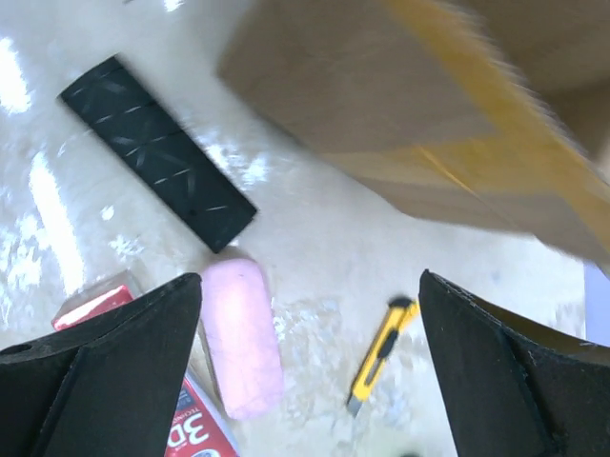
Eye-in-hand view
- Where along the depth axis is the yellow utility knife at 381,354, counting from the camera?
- From where the picture was taken, the yellow utility knife at 381,354 is about 16.6in away.
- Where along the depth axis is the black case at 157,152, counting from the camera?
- From where the picture was taken, the black case at 157,152 is about 11.2in away.
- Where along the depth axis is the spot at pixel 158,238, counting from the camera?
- From where the picture was taken, the spot at pixel 158,238 is about 12.8in away.
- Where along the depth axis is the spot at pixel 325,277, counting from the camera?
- From where the picture was taken, the spot at pixel 325,277 is about 15.4in away.
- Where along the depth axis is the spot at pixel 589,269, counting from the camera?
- From where the picture was taken, the spot at pixel 589,269 is about 21.8in away.
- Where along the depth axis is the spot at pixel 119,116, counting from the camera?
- From where the picture was taken, the spot at pixel 119,116 is about 10.8in away.
